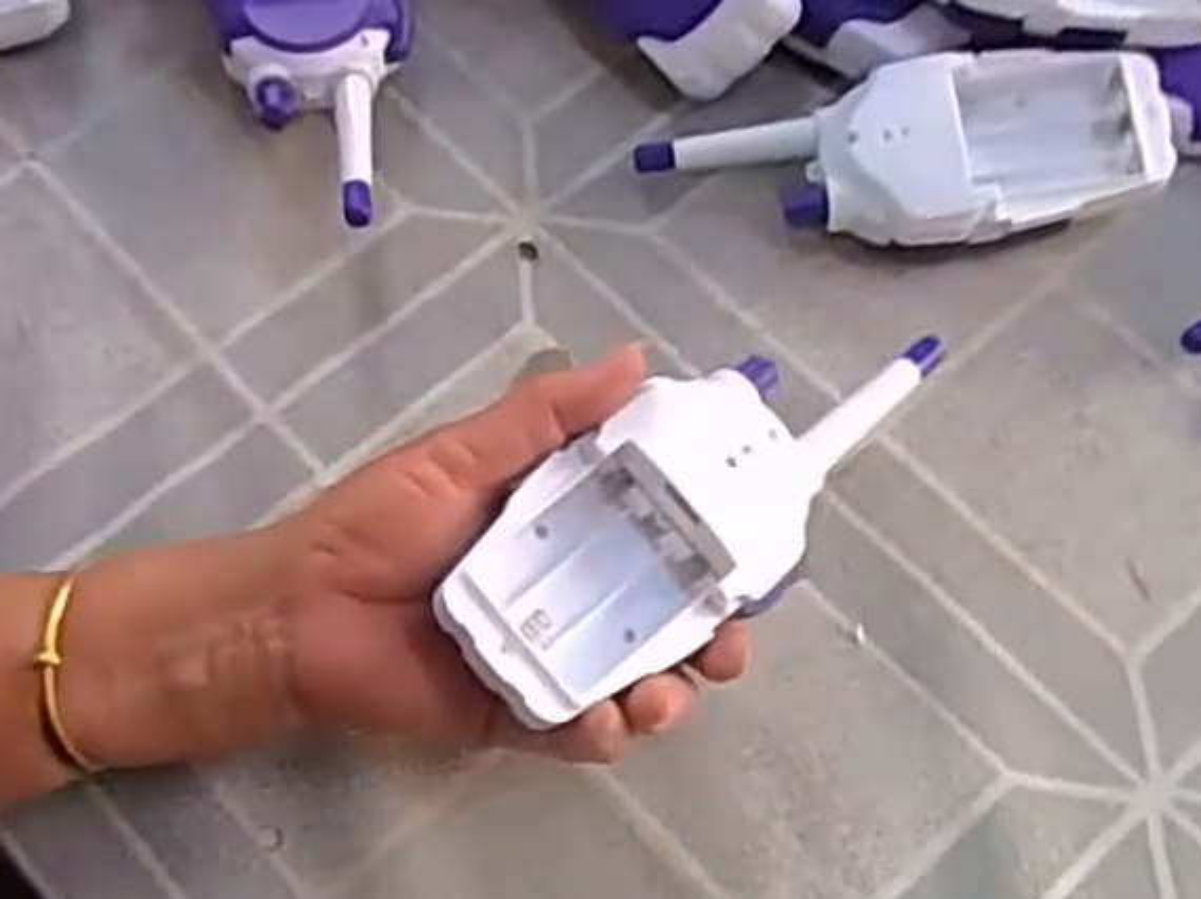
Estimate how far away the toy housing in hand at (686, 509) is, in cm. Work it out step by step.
Endpoints: (480, 682), (934, 336)
Physical size ≈ 15.2 cm
Size in the image = √((934 − 480)² + (682 − 336)²) = 571 px
Focal length ≈ 1390 px
Distance = focal length × physical size ÷ size in the image = 1390 × 15.2 ÷ 571 = 37.0 cm
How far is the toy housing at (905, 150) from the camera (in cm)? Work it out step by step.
Endpoints: (636, 171), (1157, 69)
Physical size ≈ 17.8 cm
Size in the image = √((1157 − 636)² + (171 − 69)²) = 531 px
Distance = focal length × physical size ÷ size in the image = 1390 × 17.8 ÷ 531 = 46.6 cm
